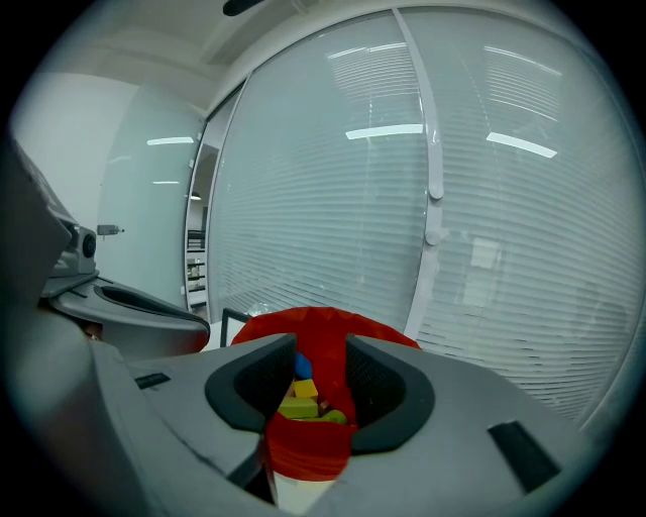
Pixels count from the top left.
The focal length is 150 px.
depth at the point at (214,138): 1249 millimeters
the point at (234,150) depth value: 656 millimeters
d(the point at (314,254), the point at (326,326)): 250 millimeters
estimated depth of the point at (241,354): 64 millimeters
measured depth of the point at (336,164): 381 millimeters
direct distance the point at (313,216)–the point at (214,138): 1930 millimeters
